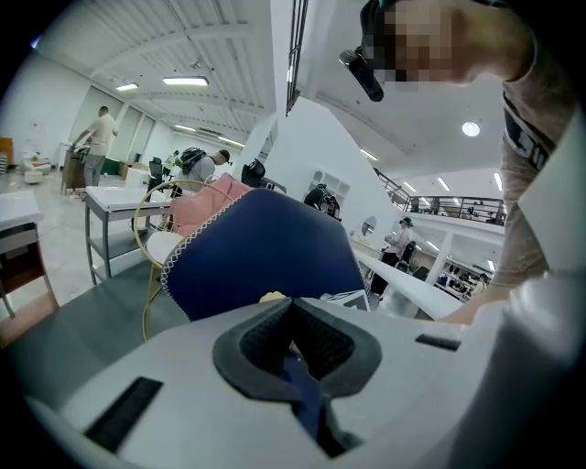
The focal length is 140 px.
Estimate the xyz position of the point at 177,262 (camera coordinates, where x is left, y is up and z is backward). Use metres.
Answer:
(0.172, -0.046, -0.170)

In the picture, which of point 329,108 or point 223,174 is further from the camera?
point 329,108

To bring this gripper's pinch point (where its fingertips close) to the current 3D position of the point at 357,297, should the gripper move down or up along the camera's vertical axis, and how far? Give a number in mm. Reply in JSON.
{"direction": "down", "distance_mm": 32}

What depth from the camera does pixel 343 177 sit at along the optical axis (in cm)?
326.1

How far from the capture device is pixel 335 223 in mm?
358

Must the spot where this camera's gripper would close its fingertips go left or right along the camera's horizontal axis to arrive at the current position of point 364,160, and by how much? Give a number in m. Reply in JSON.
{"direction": "right", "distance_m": 1.995}

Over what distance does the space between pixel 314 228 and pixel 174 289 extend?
0.284 m

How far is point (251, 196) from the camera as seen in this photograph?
26.6cm

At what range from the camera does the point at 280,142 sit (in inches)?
118.97

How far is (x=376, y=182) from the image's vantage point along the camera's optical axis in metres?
3.458

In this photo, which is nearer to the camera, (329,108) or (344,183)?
(344,183)

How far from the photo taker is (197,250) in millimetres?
187

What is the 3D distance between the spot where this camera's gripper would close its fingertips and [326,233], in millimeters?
225

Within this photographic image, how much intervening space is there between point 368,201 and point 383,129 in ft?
16.356

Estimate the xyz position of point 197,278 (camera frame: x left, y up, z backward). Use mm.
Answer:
(143, -71, -179)

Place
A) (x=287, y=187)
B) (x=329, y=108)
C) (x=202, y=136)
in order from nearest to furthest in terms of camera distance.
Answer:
(x=287, y=187) → (x=202, y=136) → (x=329, y=108)

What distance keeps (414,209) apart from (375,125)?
4.444 meters

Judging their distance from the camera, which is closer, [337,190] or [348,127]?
[337,190]

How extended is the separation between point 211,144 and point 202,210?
5.805 meters

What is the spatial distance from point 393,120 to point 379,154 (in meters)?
2.978

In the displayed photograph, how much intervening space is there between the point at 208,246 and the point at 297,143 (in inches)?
141.47

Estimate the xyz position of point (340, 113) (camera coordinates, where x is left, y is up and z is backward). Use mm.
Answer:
(-2390, 5906, -5384)

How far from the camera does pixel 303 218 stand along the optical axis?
11.64 inches

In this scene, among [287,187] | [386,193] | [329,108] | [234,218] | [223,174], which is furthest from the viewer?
[329,108]

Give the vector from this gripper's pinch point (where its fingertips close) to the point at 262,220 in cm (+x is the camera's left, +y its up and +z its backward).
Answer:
(6.3, 7.5, -14.2)

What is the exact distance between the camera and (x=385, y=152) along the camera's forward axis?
6.568 m

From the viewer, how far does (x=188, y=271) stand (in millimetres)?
175
